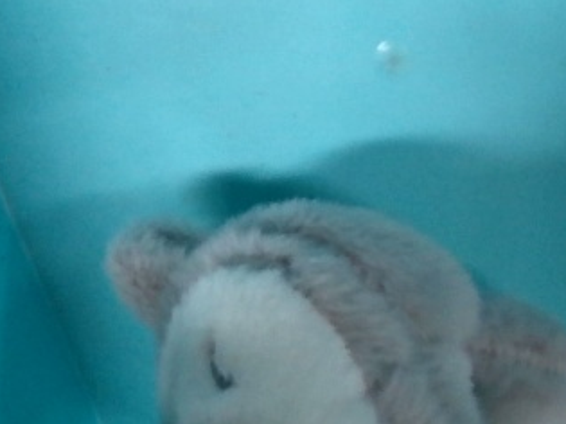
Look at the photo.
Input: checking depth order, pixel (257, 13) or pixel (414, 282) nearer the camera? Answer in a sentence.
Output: Pixel (414, 282) is closer.
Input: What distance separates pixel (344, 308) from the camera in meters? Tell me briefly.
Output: Somewhere near 0.122 m.
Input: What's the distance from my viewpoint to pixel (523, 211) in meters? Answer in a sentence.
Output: It's about 0.170 m away.
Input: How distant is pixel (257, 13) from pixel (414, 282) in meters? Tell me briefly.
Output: 0.070 m
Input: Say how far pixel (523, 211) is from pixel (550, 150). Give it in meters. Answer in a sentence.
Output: It comes to 0.018 m.
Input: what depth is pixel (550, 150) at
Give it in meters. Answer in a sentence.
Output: That's 0.161 m.
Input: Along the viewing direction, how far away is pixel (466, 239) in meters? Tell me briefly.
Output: Somewhere near 0.177 m.
